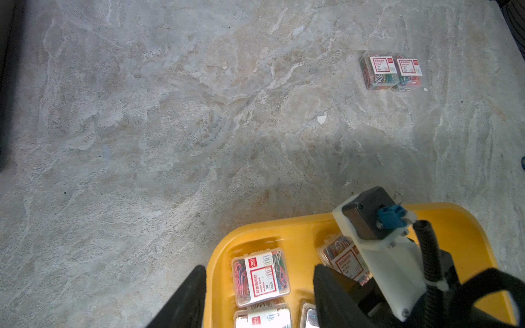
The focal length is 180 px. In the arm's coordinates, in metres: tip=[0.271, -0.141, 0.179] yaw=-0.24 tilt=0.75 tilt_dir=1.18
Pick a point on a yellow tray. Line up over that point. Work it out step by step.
Yellow tray: pixel (299, 234)
Spot straight below the gripper: (242, 241)
Gap right in the image ≈ 0.082 m
Gap up in the image ≈ 0.008 m
Image right, in the arm's axes = (cos(yaw), sin(yaw)) = (cos(-0.24), sin(-0.24)) = (0.971, -0.238)
Image up, in the arm's axes = (-sin(yaw), cos(yaw)) = (0.238, 0.971)
Move = gap right * image right + gap up * image up = 0.082 * (0.971, -0.238) + 0.008 * (0.238, 0.971) = (0.082, -0.012) m
New position = tip + move = (0.271, -0.141) + (0.082, -0.012) = (0.353, -0.153) m
Distance to move = sqrt(0.082^2 + (-0.012)^2) = 0.083 m
Lined up to begin with (within 0.02 m)? 0.083 >= 0.02, so no
